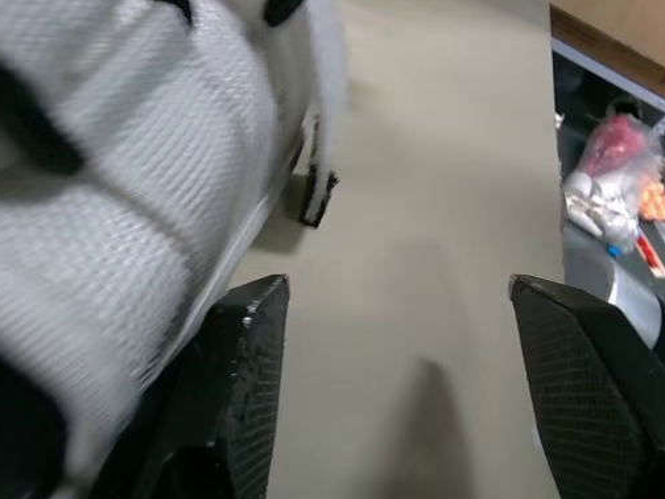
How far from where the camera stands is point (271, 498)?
3.21 inches

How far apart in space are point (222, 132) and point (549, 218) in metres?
0.12

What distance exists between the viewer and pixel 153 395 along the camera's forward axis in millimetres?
63

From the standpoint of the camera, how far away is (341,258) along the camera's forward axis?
11.9cm

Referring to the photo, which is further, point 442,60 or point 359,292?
point 442,60

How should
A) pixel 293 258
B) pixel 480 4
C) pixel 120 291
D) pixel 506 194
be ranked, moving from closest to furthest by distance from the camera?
1. pixel 120 291
2. pixel 293 258
3. pixel 506 194
4. pixel 480 4

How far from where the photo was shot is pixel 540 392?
9.5 centimetres

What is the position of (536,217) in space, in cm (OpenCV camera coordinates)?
(6.1, -1.0, 15.3)

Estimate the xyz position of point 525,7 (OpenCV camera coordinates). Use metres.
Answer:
(0.091, -0.114, 0.239)

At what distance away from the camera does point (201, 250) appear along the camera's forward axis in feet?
0.23

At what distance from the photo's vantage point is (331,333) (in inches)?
4.20

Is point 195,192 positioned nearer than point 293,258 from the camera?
Yes

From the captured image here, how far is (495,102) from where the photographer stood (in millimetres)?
182

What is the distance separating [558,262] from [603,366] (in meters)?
0.09

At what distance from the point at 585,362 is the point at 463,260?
63mm

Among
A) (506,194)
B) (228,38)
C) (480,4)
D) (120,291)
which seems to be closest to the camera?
(120,291)

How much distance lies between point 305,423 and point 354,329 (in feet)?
0.08

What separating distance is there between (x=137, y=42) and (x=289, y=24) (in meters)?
0.04

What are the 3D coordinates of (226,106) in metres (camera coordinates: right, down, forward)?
(-0.016, -0.021, 0.077)

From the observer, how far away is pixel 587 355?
70 mm

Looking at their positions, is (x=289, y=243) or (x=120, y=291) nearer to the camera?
(x=120, y=291)

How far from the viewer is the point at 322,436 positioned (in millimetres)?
93

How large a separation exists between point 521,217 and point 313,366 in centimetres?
8.4
